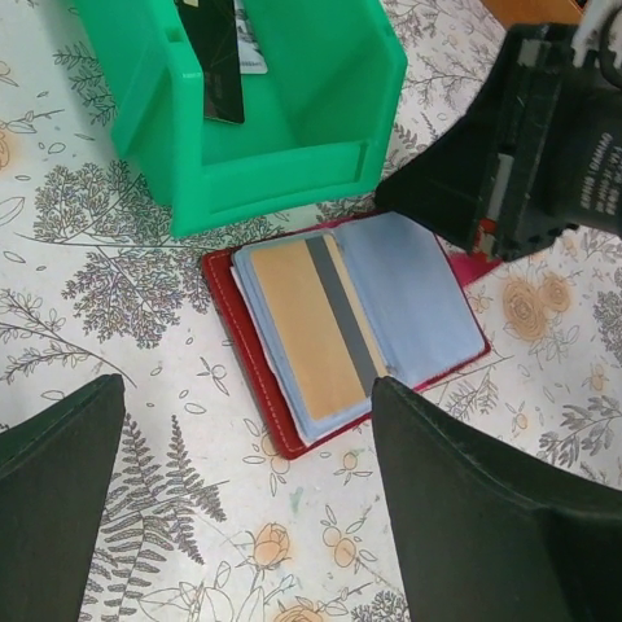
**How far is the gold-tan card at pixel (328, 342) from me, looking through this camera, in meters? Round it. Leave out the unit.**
0.27

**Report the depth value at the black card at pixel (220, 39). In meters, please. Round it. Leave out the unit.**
0.31

